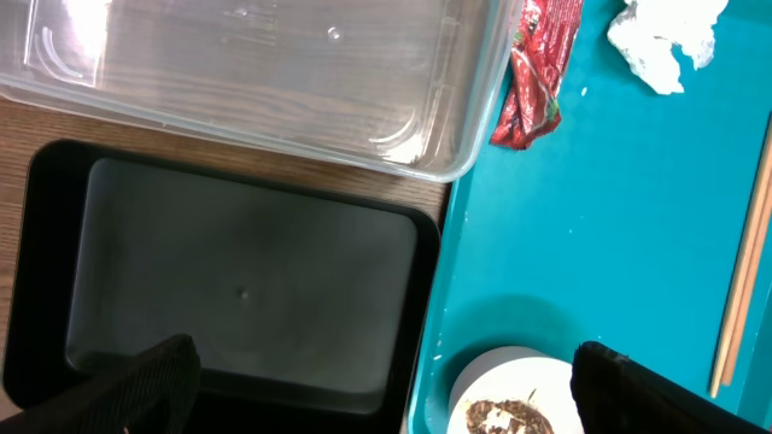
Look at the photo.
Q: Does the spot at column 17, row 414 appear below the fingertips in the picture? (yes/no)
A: Yes.
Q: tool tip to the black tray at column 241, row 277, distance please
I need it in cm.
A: About 23.7 centimetres.
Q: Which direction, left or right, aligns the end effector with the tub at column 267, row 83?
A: I'm going with left.
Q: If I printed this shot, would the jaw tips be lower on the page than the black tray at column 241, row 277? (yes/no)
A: Yes.
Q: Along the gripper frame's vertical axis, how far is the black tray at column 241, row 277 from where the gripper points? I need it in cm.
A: The gripper should go 10.3 centimetres down.
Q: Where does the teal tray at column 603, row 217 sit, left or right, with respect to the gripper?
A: Confirmed: right.
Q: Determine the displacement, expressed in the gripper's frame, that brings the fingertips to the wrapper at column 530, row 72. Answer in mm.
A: In the end effector's own frame, reaching the wrapper at column 530, row 72 takes a move of 103 millimetres right, 43 millimetres up and 225 millimetres forward.
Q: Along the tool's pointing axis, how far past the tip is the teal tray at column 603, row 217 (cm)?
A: I'd say 21.0 centimetres.
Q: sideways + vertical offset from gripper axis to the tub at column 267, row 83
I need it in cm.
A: To center the tub at column 267, row 83 on the tool axis, the gripper moves 8.8 centimetres left and 3.4 centimetres up.
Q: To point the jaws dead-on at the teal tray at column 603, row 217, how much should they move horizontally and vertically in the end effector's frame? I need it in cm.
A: It's 17.4 centimetres right and 6.5 centimetres down in the gripper's frame.
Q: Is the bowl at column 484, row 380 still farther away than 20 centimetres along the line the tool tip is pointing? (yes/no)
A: No
